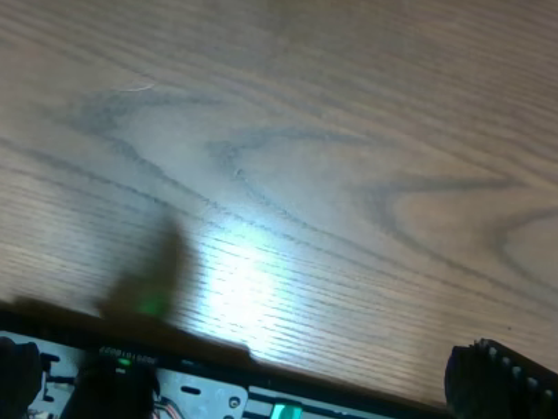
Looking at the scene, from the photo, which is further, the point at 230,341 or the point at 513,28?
the point at 230,341

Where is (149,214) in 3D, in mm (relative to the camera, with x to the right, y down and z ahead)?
(-95, 3, 321)

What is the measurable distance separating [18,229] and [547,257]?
0.40 meters

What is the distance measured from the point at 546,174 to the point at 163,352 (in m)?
0.32

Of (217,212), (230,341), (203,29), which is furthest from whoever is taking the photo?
(230,341)

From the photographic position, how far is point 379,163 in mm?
317

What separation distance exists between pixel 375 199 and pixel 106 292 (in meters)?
0.22

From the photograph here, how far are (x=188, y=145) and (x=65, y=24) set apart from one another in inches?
4.29

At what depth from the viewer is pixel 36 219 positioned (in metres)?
0.32

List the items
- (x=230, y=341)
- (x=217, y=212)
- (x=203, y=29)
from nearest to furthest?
(x=203, y=29) → (x=217, y=212) → (x=230, y=341)

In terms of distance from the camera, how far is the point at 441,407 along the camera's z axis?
0.39 meters

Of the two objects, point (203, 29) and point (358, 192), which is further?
point (358, 192)

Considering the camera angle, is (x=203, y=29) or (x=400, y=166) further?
(x=400, y=166)

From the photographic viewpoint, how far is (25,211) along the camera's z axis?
31.5 centimetres

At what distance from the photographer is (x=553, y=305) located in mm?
363

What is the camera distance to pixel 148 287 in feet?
1.12

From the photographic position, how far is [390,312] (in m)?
0.36

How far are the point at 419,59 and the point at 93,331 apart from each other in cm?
31.6

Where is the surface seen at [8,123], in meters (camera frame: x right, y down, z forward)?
(-0.186, -0.059, 0.293)

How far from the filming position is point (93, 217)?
32.0 centimetres

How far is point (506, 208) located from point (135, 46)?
281 millimetres

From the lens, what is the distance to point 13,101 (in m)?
0.29

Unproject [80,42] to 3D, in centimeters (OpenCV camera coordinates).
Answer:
(-12.8, -10.8, 27.9)
